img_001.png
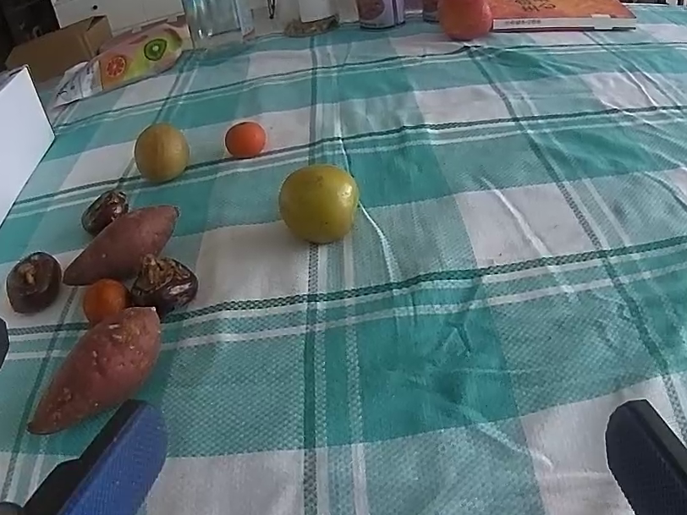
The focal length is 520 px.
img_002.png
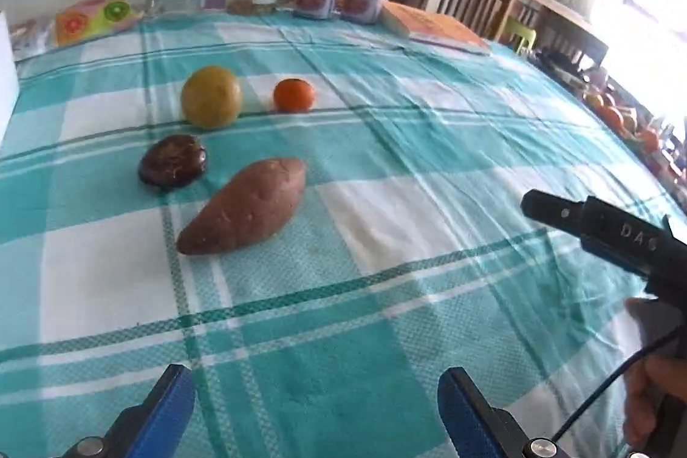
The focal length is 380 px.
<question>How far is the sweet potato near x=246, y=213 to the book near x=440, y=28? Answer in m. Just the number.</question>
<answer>0.612</answer>
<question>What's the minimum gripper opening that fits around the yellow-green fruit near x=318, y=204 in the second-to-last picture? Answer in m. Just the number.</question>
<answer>0.050</answer>
